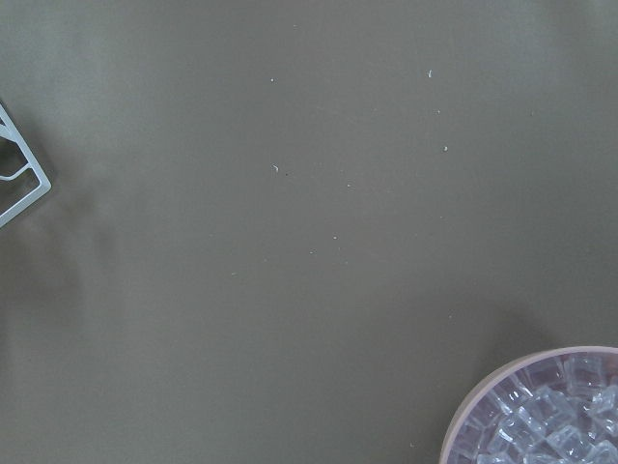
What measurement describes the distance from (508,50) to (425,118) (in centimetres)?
9.7

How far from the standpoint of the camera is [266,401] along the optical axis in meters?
0.40

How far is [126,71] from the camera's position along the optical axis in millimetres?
447

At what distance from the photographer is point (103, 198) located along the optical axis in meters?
0.43

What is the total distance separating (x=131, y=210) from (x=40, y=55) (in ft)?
0.64

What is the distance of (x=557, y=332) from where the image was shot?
1.230 ft

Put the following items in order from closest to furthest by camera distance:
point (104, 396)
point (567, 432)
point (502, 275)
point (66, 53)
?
point (567, 432) < point (502, 275) < point (104, 396) < point (66, 53)

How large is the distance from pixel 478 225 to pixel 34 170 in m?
0.42

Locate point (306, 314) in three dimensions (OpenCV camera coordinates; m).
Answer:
(-0.003, 0.071, 0.400)

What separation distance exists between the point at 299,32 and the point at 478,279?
0.28 metres

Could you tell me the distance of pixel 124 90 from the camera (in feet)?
1.46

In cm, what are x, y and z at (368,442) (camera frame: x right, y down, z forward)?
(5.0, 17.7, 38.2)

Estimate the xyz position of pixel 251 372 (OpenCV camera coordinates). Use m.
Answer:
(-0.052, 0.123, 0.400)

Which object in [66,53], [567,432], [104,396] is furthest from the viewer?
[66,53]

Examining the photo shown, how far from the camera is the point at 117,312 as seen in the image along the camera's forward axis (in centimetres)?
42.0

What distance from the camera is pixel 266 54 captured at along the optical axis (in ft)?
1.42

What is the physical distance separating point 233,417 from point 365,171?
24.9 cm

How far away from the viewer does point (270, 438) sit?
392mm

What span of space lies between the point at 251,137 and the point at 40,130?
0.22 meters

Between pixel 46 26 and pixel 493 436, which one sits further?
pixel 46 26

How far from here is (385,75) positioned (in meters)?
0.42

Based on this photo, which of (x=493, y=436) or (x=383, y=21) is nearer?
(x=493, y=436)
